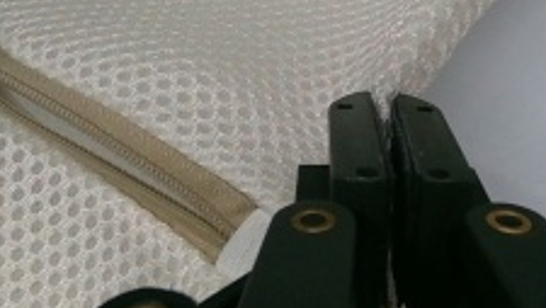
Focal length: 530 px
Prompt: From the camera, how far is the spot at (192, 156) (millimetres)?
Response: 108 millimetres

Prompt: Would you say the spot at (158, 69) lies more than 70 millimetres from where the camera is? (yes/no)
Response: Yes

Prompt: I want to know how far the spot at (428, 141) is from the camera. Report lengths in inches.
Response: 3.3 inches

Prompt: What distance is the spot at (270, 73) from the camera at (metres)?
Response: 0.128 metres

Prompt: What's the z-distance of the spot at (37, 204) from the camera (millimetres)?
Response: 113 millimetres

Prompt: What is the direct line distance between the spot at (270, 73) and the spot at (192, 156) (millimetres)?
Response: 32 millimetres

